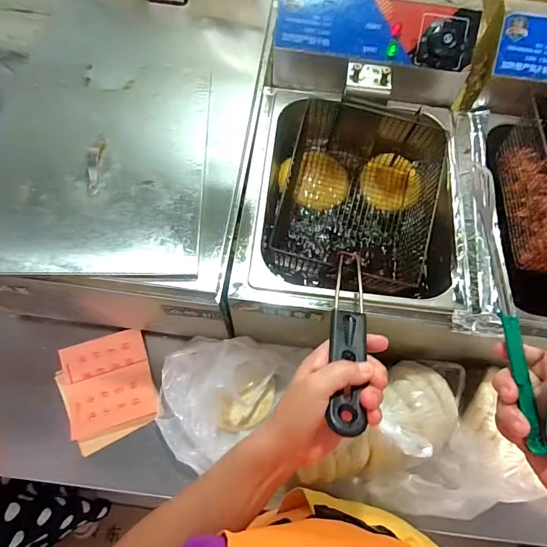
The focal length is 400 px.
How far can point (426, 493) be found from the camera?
1.559 ft

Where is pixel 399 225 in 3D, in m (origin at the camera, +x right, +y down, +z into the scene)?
(0.187, -0.069, 0.593)

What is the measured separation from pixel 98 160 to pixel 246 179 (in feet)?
0.605

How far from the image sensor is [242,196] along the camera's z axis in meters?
0.531

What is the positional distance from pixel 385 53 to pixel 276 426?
506 millimetres

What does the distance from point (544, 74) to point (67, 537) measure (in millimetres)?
1288

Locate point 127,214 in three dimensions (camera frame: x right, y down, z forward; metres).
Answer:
(-0.175, -0.070, 0.486)

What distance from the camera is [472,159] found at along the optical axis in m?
0.569

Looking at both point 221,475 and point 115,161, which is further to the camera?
point 115,161

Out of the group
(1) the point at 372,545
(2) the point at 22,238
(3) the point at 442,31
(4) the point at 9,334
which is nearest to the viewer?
(1) the point at 372,545

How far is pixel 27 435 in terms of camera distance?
0.821m

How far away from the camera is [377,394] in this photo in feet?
1.057

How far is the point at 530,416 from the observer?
13.26 inches

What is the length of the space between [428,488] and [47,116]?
67.5cm

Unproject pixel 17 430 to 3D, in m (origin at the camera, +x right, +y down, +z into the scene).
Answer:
(-0.525, 0.323, 0.807)

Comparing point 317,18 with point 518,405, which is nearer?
point 518,405

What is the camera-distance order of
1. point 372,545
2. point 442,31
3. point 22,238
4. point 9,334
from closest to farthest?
1. point 372,545
2. point 22,238
3. point 442,31
4. point 9,334

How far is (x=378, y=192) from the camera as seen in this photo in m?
0.611

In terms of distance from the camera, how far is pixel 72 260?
460 mm

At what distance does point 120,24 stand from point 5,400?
0.749m

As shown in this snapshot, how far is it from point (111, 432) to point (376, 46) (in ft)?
2.144

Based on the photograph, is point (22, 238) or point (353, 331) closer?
point (353, 331)

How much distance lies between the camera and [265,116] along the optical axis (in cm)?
59.0
